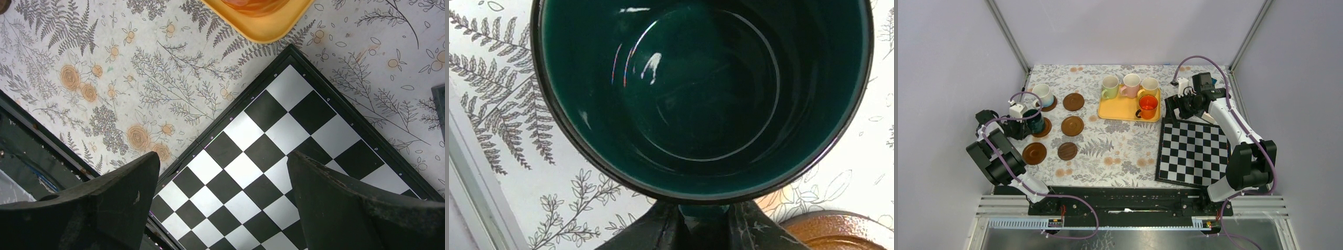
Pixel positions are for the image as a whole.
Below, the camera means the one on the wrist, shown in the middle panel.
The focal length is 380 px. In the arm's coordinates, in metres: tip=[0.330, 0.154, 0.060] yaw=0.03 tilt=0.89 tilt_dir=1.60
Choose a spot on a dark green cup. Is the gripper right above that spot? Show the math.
Dark green cup: at (702, 63)
Where the gripper would land: (710, 192)
Offset right in the picture: about -0.003 m
Offset up in the picture: about 0.051 m
Picture right, in the arm's axes = (cos(yaw), sin(yaw)) = (cos(0.03), sin(0.03)) = (1.000, 0.030)
Picture up, in the arm's axes = (-sin(yaw), cos(yaw)) = (-0.030, 1.000)
Move = offset right * picture right + offset up * picture up = -0.003 * (1.000, 0.030) + 0.051 * (-0.030, 1.000) = (-0.005, 0.051) m
Goal = tip + move = (0.330, 0.154) + (-0.005, 0.051) = (0.325, 0.205) m
Length of the move = sqrt((-0.005)^2 + 0.051^2) = 0.051 m
Lined up (within 0.02 m)? 0.051 >= 0.02, so no
